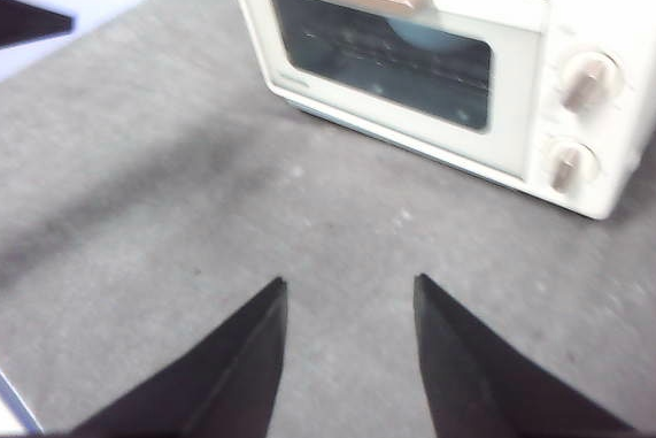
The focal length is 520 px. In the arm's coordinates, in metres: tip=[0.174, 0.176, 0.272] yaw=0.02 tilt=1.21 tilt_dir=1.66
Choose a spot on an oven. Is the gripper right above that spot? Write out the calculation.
Oven: pixel (431, 67)
Spot straight below the gripper: below the picture
Offset right in the picture ≈ 0.045 m
Offset up in the picture ≈ 0.287 m
Picture right, in the arm's axes = (cos(yaw), sin(yaw)) = (cos(0.02), sin(0.02)) = (1.000, 0.020)
Picture up, in the arm's axes = (-sin(yaw), cos(yaw)) = (-0.020, 1.000)
Move = offset right · picture right + offset up · picture up = 0.045 · (1.000, 0.020) + 0.287 · (-0.020, 1.000) = (0.039, 0.288) m
Goal = tip + move = (0.174, 0.176) + (0.039, 0.288) = (0.213, 0.464) m
Distance to move = √(0.039² + 0.288²) = 0.291 m
Lined up (within 0.02 m)? 0.291 ≥ 0.02, so no
